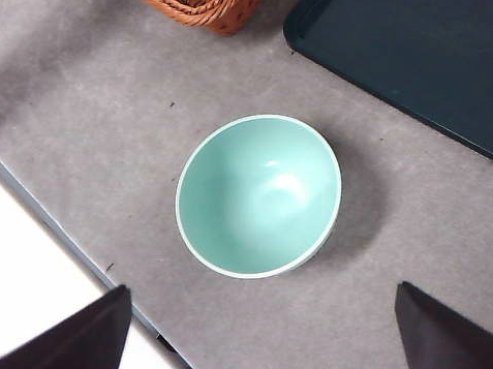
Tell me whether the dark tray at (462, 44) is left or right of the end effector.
Right for the dark tray at (462, 44).

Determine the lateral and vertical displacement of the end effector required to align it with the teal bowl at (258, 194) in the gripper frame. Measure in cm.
The in-plane displacement from the gripper axis to the teal bowl at (258, 194) amounts to 0.4 cm to the left and 7.2 cm down.

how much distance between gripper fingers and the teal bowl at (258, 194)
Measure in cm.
The fingertips are 26.0 cm from the teal bowl at (258, 194).

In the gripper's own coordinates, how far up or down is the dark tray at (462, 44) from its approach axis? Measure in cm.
The up/down move of the end effector in its own frame that lines it up with the dark tray at (462, 44) is 4.3 cm up.

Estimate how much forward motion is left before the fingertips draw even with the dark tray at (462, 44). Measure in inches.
11.0 in from the fingertips.

